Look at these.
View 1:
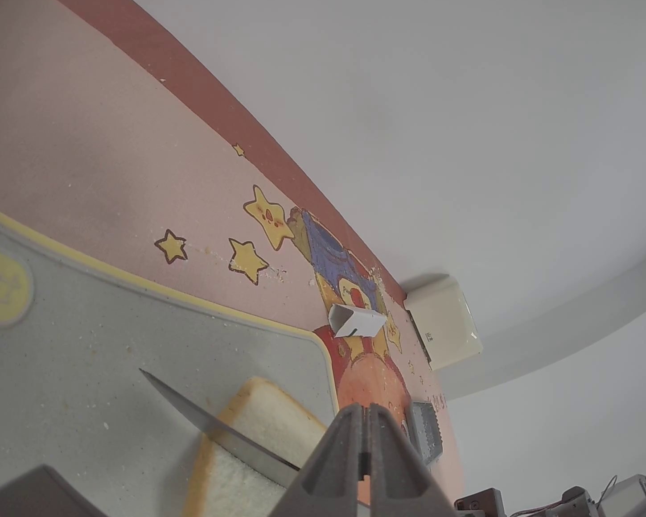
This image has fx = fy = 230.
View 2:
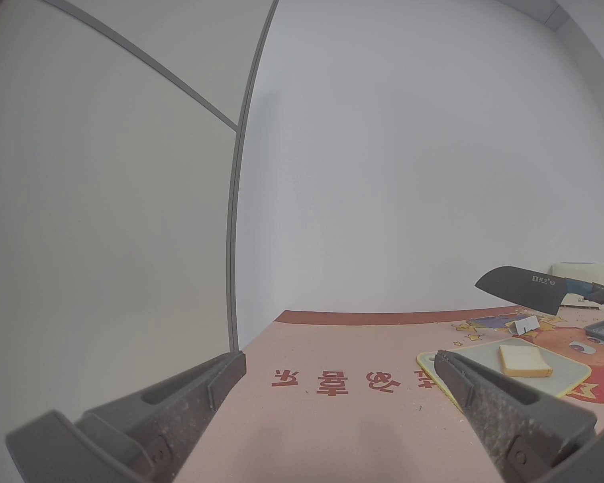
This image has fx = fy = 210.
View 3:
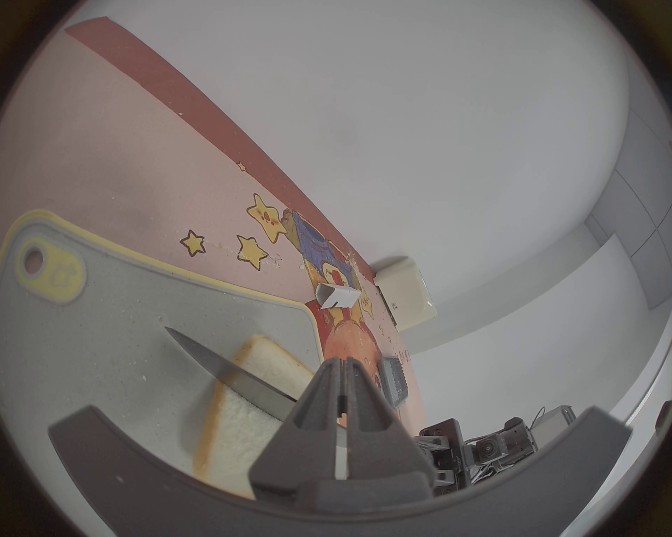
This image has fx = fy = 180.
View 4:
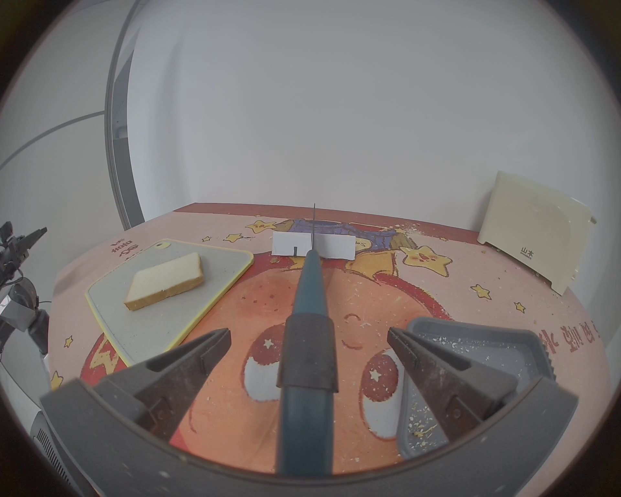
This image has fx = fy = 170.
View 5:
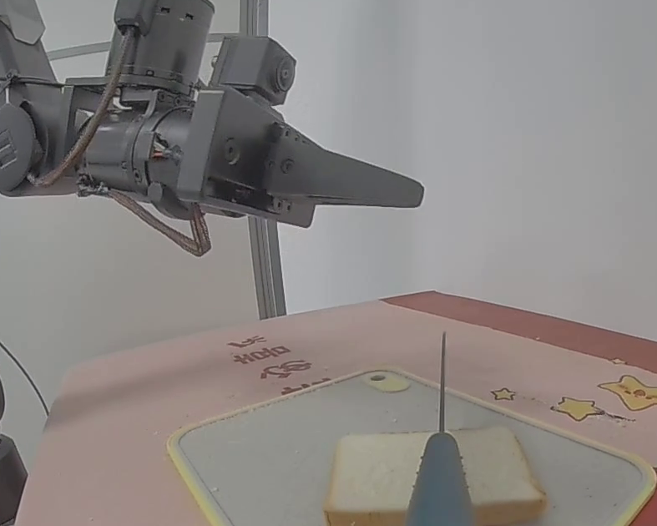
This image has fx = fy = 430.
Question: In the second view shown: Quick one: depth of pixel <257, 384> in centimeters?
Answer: Approximately 24.2 cm

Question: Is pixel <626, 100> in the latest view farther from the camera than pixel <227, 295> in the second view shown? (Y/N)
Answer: Y

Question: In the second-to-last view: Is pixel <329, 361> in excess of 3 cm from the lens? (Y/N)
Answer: Y

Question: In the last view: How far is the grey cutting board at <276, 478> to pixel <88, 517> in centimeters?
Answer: Approximately 11.2 cm

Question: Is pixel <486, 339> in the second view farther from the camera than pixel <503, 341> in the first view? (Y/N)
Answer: N

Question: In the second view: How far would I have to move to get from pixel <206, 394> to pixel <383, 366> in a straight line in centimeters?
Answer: Approximately 30.0 cm

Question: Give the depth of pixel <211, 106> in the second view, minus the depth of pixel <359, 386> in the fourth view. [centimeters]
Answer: 21.0 cm

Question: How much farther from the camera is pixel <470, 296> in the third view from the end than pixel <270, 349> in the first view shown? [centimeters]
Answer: 101.9 cm

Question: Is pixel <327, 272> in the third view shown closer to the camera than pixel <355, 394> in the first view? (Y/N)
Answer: N

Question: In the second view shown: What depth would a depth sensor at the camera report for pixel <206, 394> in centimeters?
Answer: Approximately 6.4 cm

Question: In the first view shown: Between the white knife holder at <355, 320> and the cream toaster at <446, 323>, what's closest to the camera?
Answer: The white knife holder

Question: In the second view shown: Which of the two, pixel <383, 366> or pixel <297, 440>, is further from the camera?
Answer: Pixel <383, 366>

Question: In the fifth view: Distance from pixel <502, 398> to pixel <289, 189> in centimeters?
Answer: Approximately 21.7 cm

